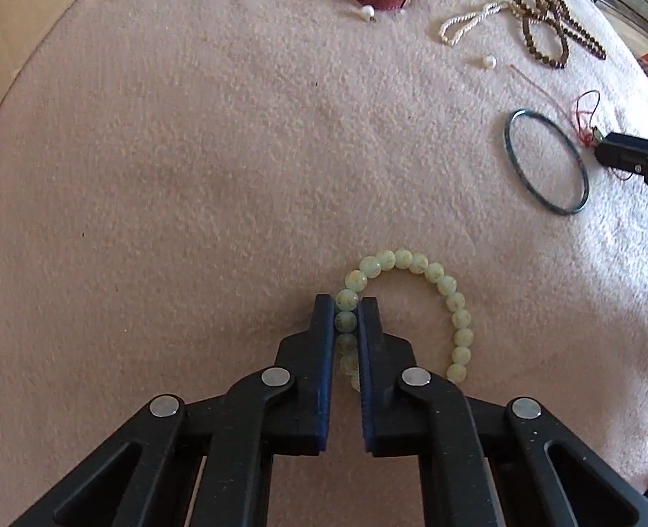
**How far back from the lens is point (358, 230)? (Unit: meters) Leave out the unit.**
0.139

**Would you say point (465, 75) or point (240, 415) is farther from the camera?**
point (465, 75)

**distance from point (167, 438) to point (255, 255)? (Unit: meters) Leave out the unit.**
0.078

